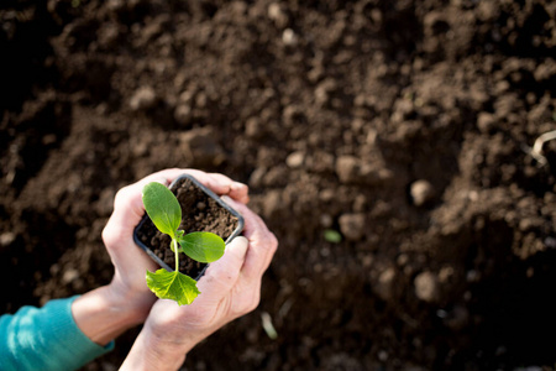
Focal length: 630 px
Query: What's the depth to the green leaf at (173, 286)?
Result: That's 419 mm.
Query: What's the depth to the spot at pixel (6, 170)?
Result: That's 681 mm.
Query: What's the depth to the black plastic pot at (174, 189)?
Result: That's 494 mm.
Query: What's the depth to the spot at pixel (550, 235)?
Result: That's 674 mm.
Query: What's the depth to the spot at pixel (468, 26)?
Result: That's 720 mm.
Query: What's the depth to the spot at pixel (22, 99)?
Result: That's 698 mm.
